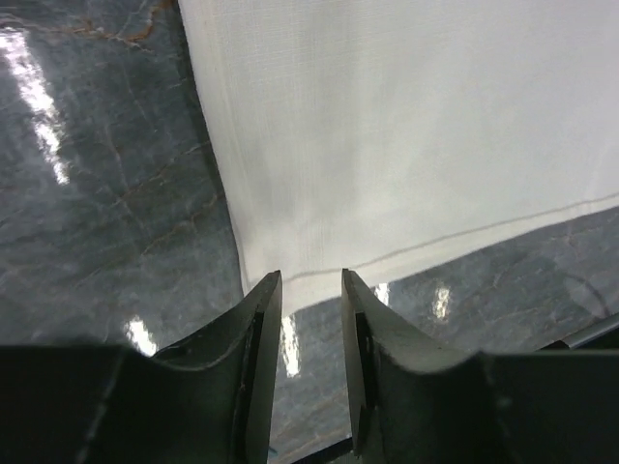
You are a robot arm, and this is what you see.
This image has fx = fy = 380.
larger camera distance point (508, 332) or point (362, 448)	point (508, 332)
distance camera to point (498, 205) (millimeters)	229
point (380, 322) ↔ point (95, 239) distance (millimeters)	113
